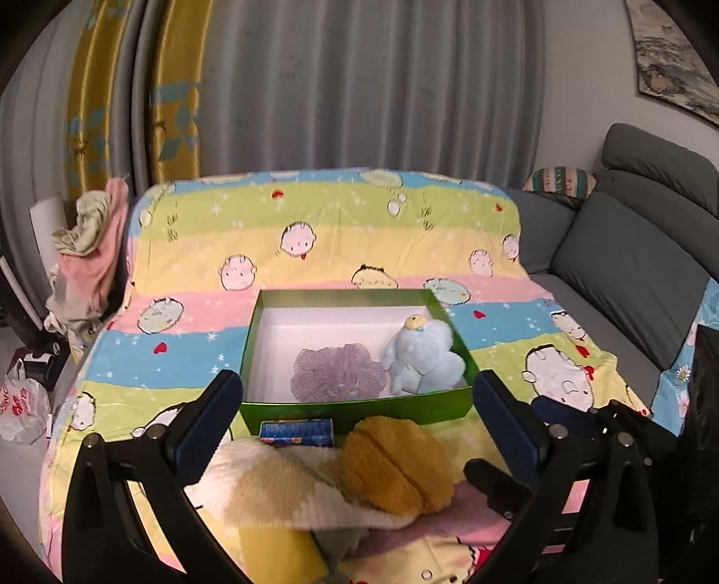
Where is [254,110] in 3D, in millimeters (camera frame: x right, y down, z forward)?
(-351, -607, 714)

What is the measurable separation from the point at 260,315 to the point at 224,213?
0.265 metres

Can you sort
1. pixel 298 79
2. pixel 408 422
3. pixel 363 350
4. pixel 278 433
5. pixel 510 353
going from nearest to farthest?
pixel 278 433 < pixel 408 422 < pixel 363 350 < pixel 510 353 < pixel 298 79

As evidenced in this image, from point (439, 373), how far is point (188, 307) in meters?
0.448

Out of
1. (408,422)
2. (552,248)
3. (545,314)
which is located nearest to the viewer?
(408,422)

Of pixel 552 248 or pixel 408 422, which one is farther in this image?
pixel 552 248

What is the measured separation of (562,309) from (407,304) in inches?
17.35

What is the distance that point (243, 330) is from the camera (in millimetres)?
418

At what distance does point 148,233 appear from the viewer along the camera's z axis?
0.447 metres

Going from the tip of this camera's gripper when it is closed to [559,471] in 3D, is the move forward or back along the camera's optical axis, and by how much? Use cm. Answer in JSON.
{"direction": "back", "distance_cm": 8.3}

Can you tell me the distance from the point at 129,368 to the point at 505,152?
5.089 feet

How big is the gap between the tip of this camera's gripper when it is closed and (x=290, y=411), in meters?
0.155

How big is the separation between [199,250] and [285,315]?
25.3cm

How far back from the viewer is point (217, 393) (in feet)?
0.285

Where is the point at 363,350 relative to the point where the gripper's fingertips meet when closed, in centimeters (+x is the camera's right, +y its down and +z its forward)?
(0.5, 4.1, 23.6)

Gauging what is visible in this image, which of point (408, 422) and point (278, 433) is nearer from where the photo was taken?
point (278, 433)

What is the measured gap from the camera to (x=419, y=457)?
0.732ft

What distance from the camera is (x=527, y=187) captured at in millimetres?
921

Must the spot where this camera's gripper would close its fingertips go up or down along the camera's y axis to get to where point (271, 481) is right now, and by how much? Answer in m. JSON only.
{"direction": "down", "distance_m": 0.106}

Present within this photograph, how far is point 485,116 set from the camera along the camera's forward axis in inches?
37.91

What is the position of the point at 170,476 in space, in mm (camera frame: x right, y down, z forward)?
(-49, 47, 47)

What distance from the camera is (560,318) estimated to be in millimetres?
522

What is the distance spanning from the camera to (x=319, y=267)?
1.855 ft

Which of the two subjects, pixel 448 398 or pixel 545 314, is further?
pixel 545 314

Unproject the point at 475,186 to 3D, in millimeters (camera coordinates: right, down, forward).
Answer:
(330, -308, 699)

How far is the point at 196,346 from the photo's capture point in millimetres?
377

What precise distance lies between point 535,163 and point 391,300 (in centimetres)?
135.1
